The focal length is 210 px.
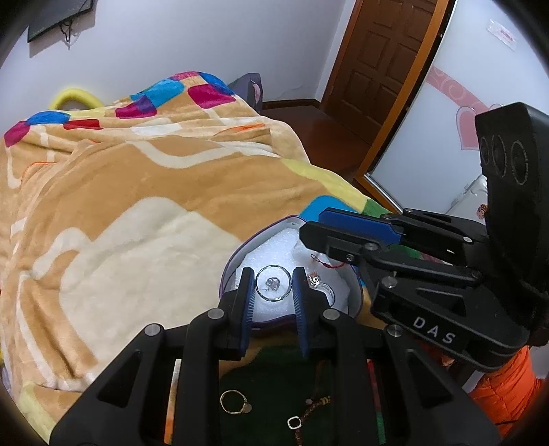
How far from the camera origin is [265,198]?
222 millimetres

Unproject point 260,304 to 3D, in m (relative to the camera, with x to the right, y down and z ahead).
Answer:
(-0.009, 0.055, 0.132)

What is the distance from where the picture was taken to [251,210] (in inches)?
8.29

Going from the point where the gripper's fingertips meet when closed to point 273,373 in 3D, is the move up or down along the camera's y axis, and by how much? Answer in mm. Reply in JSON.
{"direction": "down", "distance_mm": 71}

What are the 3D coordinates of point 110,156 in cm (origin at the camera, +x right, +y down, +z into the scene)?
(-19.6, -7.7, 18.7)

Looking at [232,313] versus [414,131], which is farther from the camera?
[414,131]

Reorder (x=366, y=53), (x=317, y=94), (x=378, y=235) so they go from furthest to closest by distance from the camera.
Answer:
(x=317, y=94) → (x=366, y=53) → (x=378, y=235)

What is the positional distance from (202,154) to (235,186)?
69 millimetres

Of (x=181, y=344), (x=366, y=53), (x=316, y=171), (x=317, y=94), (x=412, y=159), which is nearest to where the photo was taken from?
(x=181, y=344)

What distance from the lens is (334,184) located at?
273mm

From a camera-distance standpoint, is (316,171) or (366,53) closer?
(316,171)

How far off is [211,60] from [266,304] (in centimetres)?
144.6

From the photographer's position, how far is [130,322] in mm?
123

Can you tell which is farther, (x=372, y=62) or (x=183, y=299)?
(x=372, y=62)

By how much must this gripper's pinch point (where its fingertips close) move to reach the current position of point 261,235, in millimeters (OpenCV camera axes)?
(-10, -23, 38)

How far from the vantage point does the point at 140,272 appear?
0.15m

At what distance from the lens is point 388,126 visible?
89.2 cm

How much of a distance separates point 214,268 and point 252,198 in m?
0.08

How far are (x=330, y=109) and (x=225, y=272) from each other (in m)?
2.12

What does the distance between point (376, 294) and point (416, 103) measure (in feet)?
3.64

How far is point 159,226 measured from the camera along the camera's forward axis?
181 mm

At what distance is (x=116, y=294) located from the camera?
132 millimetres

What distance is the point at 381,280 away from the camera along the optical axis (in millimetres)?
76

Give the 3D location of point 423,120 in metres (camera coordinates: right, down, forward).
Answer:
(0.729, -0.492, 0.749)

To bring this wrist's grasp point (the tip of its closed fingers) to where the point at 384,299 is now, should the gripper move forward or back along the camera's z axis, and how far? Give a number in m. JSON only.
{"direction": "back", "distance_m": 0.057}

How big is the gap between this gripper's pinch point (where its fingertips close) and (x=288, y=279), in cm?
2.5

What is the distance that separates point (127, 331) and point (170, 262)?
72 millimetres
